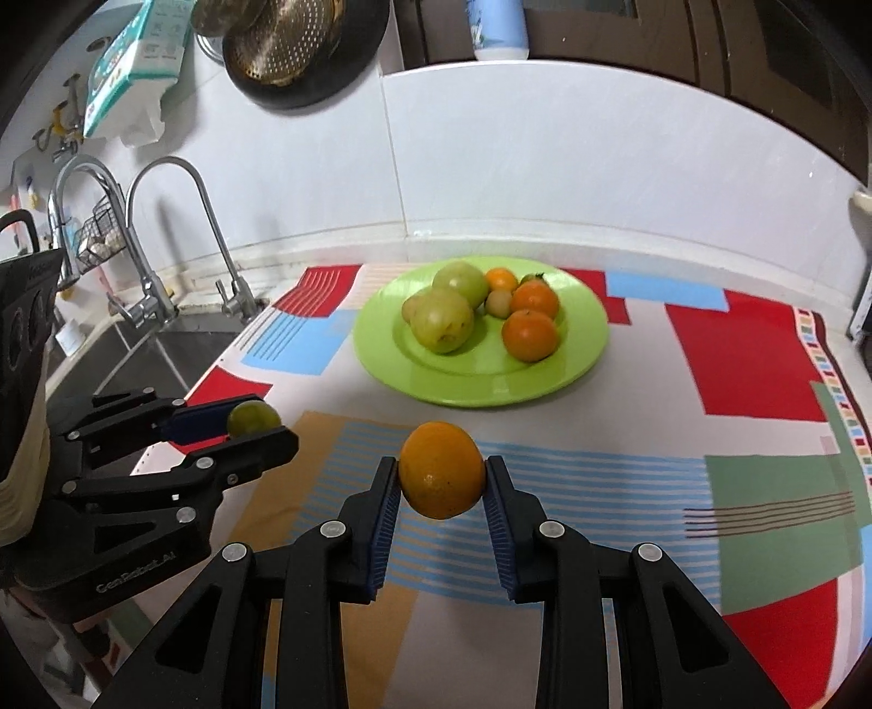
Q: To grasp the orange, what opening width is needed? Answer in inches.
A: 1.1 in
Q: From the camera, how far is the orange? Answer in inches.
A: 3.9 in
